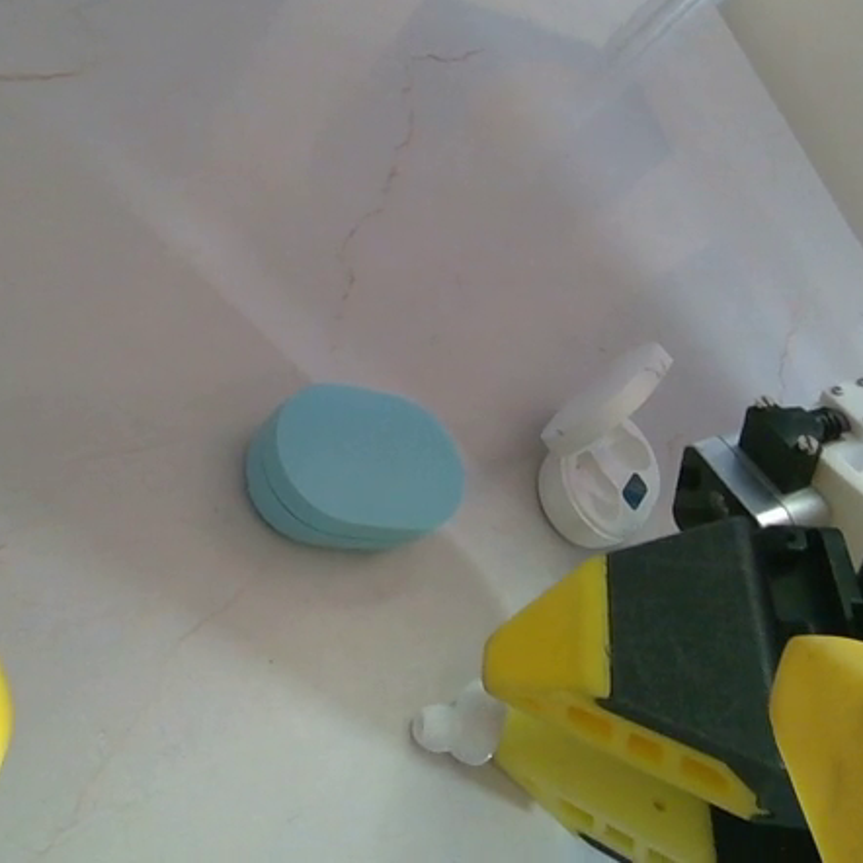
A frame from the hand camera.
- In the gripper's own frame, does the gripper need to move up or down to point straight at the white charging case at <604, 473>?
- Go down.
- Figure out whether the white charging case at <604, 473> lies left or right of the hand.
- For the white charging case at <604, 473>, it's right.
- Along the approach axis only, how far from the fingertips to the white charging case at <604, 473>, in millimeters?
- Looks like 159 mm.
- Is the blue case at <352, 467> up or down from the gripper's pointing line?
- Go down.
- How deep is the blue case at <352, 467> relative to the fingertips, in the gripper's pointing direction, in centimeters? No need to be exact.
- The blue case at <352, 467> is 10 cm ahead.
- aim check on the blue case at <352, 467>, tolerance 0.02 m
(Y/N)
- N
